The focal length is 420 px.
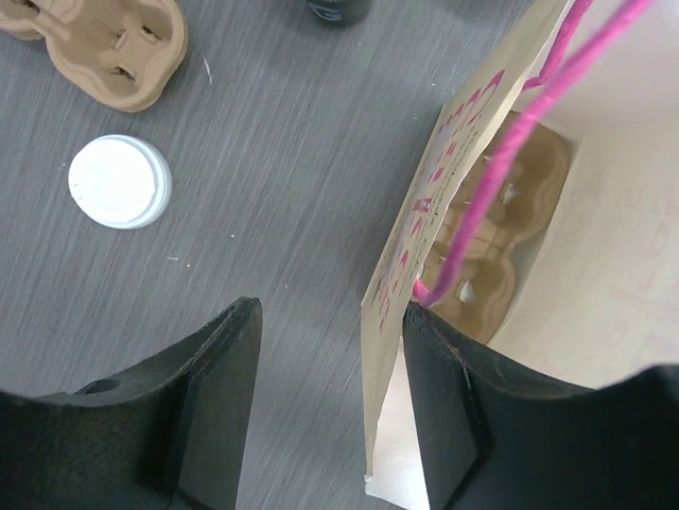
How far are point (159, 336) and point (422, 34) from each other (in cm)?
39.4

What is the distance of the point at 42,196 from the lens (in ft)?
1.38

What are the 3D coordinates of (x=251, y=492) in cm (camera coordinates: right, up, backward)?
(-9.6, -25.4, -44.6)

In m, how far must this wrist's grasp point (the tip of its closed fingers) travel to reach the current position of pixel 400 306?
0.03

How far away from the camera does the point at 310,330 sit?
421mm

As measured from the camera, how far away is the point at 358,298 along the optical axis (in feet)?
1.36

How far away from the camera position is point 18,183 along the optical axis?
421 millimetres

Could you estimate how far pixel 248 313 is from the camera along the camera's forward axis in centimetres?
12.7

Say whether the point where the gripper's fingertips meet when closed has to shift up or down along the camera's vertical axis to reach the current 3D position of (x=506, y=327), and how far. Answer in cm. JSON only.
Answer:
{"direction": "down", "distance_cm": 4.4}

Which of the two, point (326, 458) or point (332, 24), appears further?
point (326, 458)

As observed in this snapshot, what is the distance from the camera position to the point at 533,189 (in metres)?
0.35

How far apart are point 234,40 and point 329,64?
0.305 feet

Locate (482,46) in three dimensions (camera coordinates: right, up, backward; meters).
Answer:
(0.130, 0.194, -0.380)

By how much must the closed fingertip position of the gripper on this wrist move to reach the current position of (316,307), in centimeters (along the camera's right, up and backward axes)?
(-2.0, -3.2, -26.9)

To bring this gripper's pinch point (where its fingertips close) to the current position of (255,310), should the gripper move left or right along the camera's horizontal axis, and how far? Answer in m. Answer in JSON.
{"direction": "left", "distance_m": 0.025}

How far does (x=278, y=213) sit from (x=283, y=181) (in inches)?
1.23

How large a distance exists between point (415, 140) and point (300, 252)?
15.3 centimetres

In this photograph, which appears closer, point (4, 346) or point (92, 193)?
point (92, 193)

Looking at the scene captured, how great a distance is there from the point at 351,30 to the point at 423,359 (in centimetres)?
36.2

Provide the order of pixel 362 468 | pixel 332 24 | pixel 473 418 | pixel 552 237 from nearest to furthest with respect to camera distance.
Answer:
1. pixel 473 418
2. pixel 552 237
3. pixel 332 24
4. pixel 362 468

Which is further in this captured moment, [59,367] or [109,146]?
[59,367]

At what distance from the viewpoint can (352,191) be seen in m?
0.40

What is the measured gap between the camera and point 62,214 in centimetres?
42.3

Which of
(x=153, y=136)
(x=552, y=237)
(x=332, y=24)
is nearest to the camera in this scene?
(x=552, y=237)

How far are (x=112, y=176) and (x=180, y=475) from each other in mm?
379

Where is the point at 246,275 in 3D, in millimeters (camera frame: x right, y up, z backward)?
(-94, -18, -419)

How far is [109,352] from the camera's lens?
43.8cm
